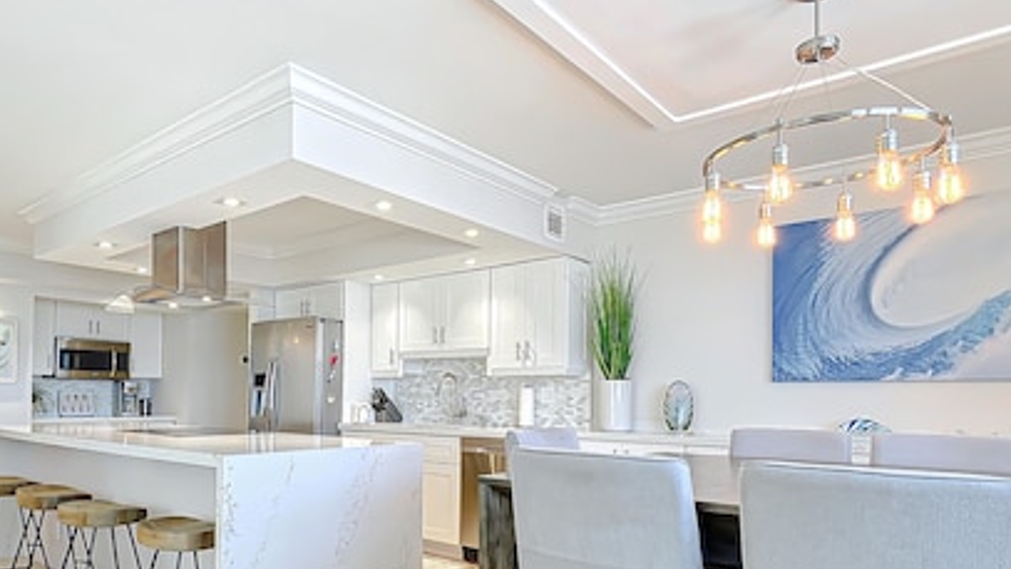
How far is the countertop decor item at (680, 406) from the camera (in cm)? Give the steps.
Endpoints: (678, 379), (678, 433)
Physical size ~ 35.5 cm
Size in pixels = 433 - 379 = 54 px
Focal length ~ 720 px
Depth = focal length * physical size / size in pixels = 720 * 35.5 / 54 = 473.3 cm
